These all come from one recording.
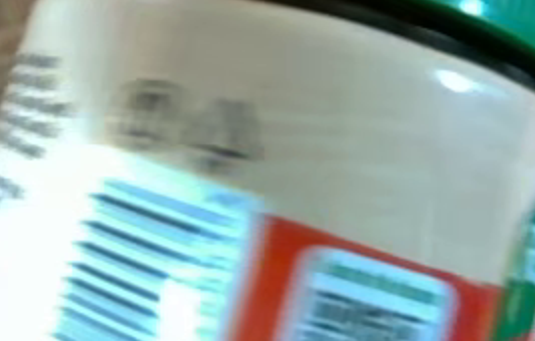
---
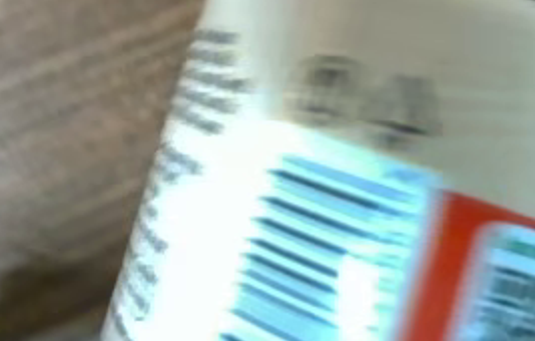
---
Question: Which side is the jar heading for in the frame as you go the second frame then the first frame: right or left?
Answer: Left

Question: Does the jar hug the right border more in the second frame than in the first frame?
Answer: Yes

